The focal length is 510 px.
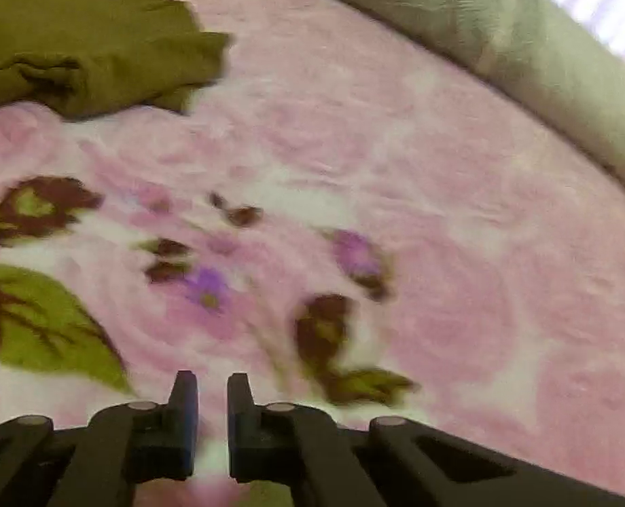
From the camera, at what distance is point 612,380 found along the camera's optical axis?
12.59 inches

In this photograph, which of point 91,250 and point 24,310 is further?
point 91,250

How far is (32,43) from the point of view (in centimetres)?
26.4

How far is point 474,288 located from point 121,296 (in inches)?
8.49

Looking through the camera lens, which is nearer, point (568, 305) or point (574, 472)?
point (574, 472)

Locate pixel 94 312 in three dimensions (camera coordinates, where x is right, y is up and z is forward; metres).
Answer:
(-0.088, -0.024, 0.191)

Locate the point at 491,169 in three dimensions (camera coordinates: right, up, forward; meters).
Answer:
(0.170, 0.078, 0.451)

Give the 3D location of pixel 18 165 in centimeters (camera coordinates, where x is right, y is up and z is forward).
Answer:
(-14.8, 4.6, 22.5)

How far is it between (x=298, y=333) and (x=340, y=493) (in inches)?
6.38

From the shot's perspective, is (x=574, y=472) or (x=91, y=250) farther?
(x=574, y=472)

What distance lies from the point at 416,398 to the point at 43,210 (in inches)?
7.82

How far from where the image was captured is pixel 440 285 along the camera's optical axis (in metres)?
0.300

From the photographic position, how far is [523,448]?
0.241m

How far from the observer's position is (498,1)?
610 millimetres

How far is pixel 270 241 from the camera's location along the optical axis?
26.4 cm

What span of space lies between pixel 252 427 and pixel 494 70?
2.069 feet

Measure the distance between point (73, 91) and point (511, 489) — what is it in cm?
28.3

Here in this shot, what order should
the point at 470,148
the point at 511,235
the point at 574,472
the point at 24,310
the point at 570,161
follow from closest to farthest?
the point at 24,310, the point at 574,472, the point at 511,235, the point at 470,148, the point at 570,161

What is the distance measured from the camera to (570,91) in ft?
1.939

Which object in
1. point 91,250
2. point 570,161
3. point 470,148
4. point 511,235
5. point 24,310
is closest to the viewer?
point 24,310

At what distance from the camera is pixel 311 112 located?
0.380 m

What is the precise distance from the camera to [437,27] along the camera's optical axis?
600 mm

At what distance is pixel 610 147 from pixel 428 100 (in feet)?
1.029
